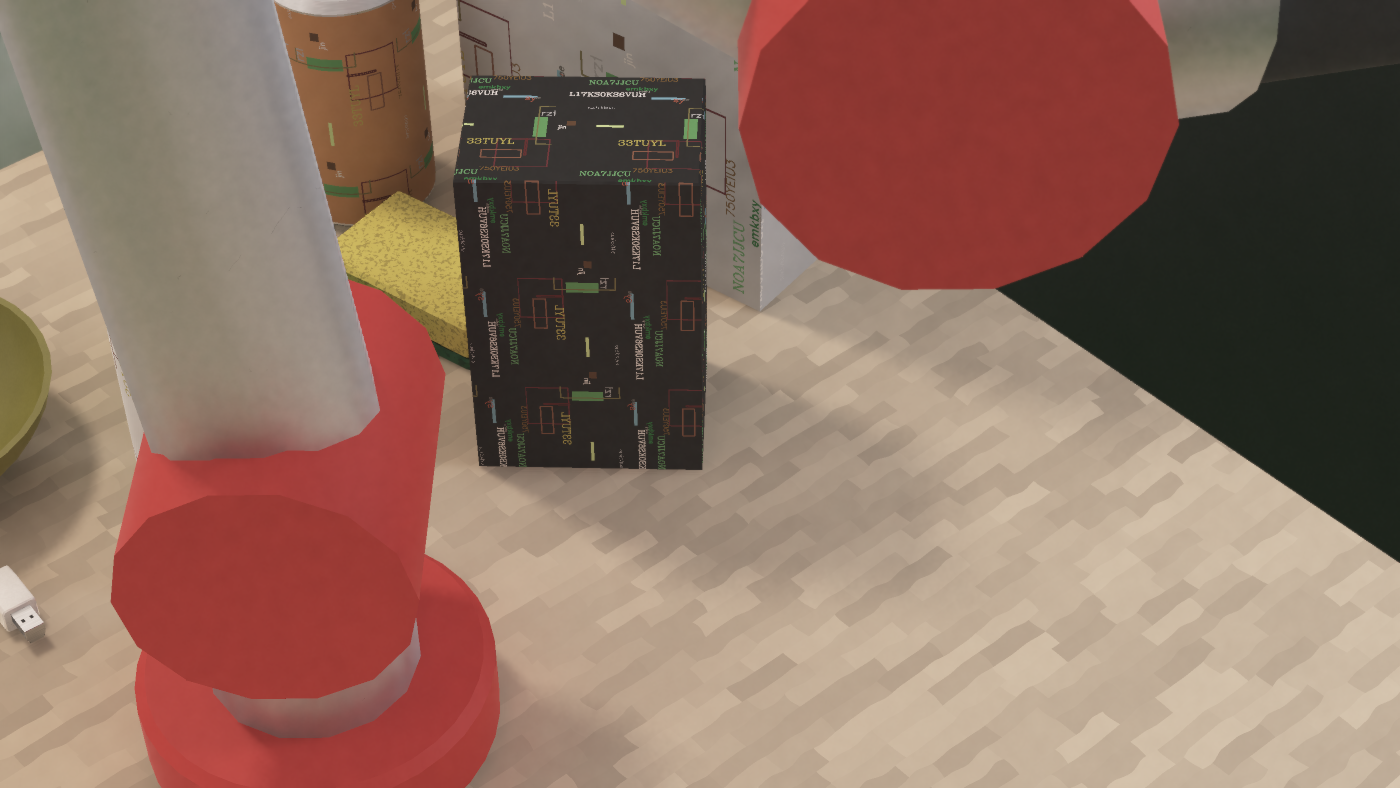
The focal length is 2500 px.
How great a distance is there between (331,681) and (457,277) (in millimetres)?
281

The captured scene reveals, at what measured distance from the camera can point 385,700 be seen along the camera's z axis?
87.9 centimetres

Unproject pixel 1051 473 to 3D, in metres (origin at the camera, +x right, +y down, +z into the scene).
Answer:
(0.143, 0.032, 1.015)

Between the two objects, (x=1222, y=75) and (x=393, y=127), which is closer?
(x=1222, y=75)

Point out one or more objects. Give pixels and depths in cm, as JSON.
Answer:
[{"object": "box", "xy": [585, 269], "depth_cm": 94.5}]

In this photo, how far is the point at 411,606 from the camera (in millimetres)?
802

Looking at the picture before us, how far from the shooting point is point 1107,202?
0.578 metres

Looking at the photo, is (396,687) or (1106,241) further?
(1106,241)

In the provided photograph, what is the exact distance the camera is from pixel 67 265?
111.4cm

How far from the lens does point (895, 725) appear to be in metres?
0.920

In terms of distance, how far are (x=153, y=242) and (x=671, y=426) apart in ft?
1.054

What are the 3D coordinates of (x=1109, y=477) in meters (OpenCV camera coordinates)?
(0.166, 0.034, 1.013)

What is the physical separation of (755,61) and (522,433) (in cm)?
46.8

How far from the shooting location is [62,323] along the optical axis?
42.75 inches

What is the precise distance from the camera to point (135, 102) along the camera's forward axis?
0.685 metres

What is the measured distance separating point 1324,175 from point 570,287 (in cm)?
47.7

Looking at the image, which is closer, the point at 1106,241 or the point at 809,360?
the point at 809,360

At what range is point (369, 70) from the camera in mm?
1072
